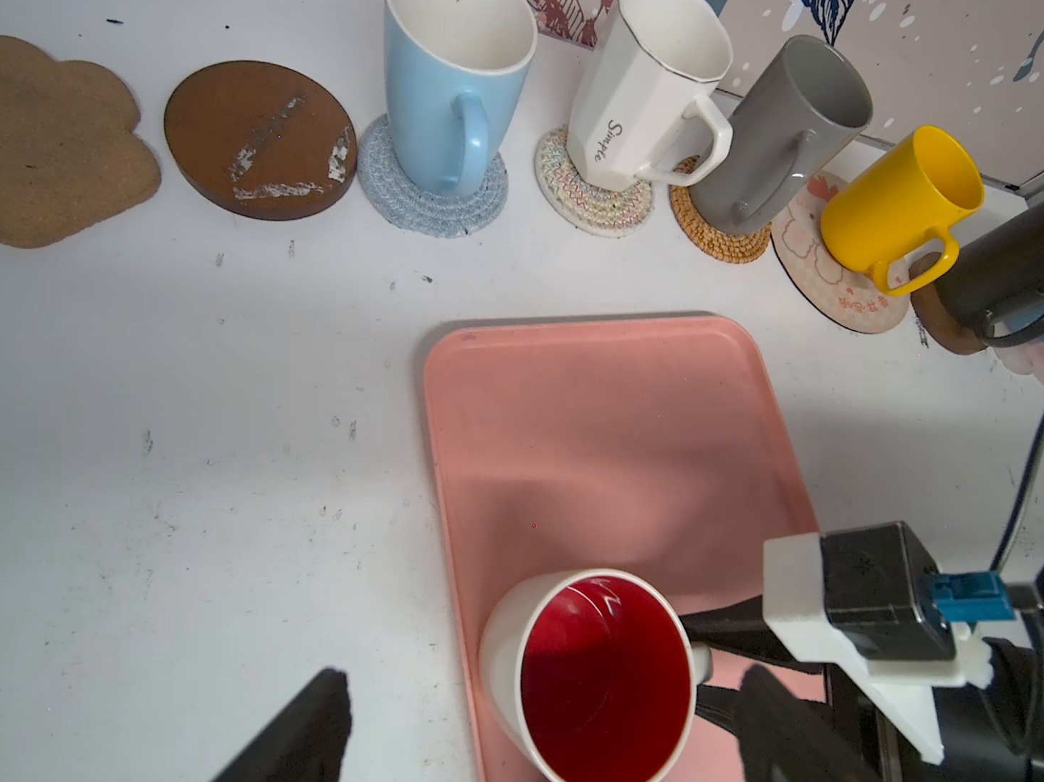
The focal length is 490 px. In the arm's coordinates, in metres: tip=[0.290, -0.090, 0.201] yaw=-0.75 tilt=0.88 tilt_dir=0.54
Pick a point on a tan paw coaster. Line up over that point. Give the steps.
Tan paw coaster: pixel (11, 138)
Where the gripper would land: (419, 641)
Offset right in the picture ≈ -0.241 m
Offset up in the picture ≈ 0.241 m
Picture right, in the arm's axes = (cos(yaw), sin(yaw)) = (cos(-0.75), sin(-0.75)) = (0.732, -0.682)
Picture up, in the arm's axes = (-sin(yaw), cos(yaw)) = (0.682, 0.732)
Move = offset right * picture right + offset up * picture up = -0.241 * (0.732, -0.682) + 0.241 * (0.682, 0.732) = (-0.012, 0.341) m
Target = tip + move = (0.290, -0.090) + (-0.012, 0.341) = (0.278, 0.251) m
Distance to move = sqrt((-0.012)^2 + 0.341^2) = 0.341 m
Lined up to begin with (within 0.02 m)? 0.341 >= 0.02, so no
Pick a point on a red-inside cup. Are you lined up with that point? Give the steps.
Red-inside cup: pixel (598, 684)
Where the gripper would land: (419, 641)
Offset right in the picture ≈ 0.100 m
Offset up in the picture ≈ -0.023 m
Picture right, in the arm's axes = (cos(yaw), sin(yaw)) = (cos(-0.75), sin(-0.75)) = (0.732, -0.682)
Picture up, in the arm's axes = (-sin(yaw), cos(yaw)) = (0.682, 0.732)
Move = offset right * picture right + offset up * picture up = 0.100 * (0.732, -0.682) + (-0.023) * (0.682, 0.732) = (0.058, -0.085) m
Target = tip + move = (0.290, -0.090) + (0.058, -0.085) = (0.348, -0.175) m
Distance to move = sqrt(0.058^2 + (-0.085)^2) = 0.103 m
Lined up (within 0.02 m)? 0.103 >= 0.02, so no
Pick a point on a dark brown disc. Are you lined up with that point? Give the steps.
Dark brown disc: pixel (260, 138)
Where the gripper would land: (419, 641)
Offset right in the picture ≈ -0.125 m
Offset up in the picture ≈ 0.276 m
Picture right, in the arm's axes = (cos(yaw), sin(yaw)) = (cos(-0.75), sin(-0.75)) = (0.732, -0.682)
Picture up, in the arm's axes = (-sin(yaw), cos(yaw)) = (0.682, 0.732)
Move = offset right * picture right + offset up * picture up = -0.125 * (0.732, -0.682) + 0.276 * (0.682, 0.732) = (0.097, 0.287) m
Target = tip + move = (0.290, -0.090) + (0.097, 0.287) = (0.387, 0.197) m
Distance to move = sqrt(0.097^2 + 0.287^2) = 0.303 m
Lined up (within 0.02 m)? 0.303 >= 0.02, so no
